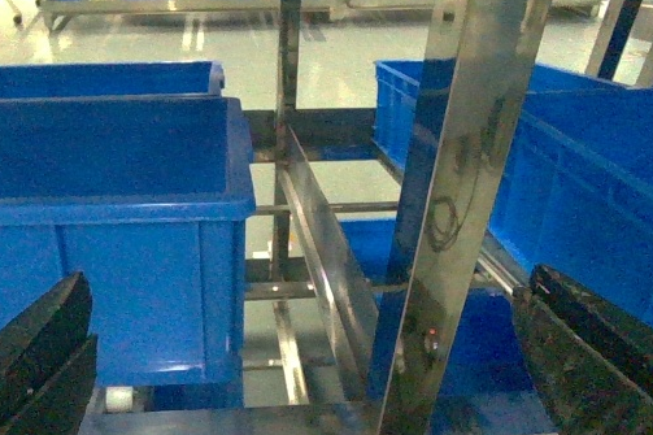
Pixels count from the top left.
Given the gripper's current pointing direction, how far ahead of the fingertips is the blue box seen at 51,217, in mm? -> Close to 209 mm.
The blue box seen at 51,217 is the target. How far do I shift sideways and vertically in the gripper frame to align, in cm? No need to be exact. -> The gripper should go 15 cm left and 14 cm down.
